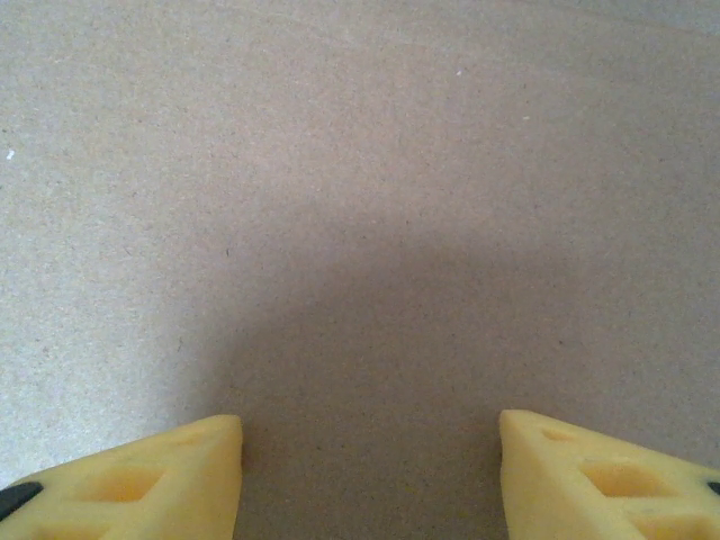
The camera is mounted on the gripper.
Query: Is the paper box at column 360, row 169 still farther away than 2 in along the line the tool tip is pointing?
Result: no
